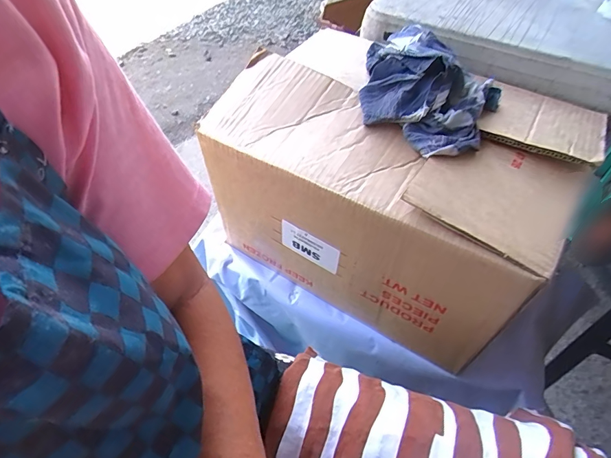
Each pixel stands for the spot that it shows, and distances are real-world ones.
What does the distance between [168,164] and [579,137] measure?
0.395m

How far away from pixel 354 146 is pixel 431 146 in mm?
73

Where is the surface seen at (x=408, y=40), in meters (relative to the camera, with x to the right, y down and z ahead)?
(0.110, -0.201, 0.423)

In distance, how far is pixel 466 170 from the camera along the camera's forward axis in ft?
1.214

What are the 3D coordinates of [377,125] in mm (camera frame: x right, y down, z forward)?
(73, -105, 404)

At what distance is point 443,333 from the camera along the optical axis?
0.429 m

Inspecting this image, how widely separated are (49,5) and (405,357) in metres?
0.483

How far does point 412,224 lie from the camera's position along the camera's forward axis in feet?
1.130

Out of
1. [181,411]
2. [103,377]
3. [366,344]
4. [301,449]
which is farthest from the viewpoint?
[366,344]

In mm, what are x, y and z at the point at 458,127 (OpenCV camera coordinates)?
(145, -96, 379)

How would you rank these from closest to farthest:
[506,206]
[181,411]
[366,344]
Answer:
[181,411] → [506,206] → [366,344]

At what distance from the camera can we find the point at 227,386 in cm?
24.1

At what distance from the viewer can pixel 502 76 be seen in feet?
1.601

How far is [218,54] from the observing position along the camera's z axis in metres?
2.191

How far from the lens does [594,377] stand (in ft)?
3.273

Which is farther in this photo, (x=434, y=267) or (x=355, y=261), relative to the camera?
(x=355, y=261)

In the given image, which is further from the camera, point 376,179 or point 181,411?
point 376,179

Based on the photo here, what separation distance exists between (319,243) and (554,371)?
0.457 metres

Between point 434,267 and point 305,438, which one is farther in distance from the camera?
point 434,267

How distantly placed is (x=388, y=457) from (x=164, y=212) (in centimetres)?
22.1

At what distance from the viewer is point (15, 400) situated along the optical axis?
0.322 ft

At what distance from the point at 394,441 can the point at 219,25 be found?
9.043ft

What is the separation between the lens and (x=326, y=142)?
40.2cm
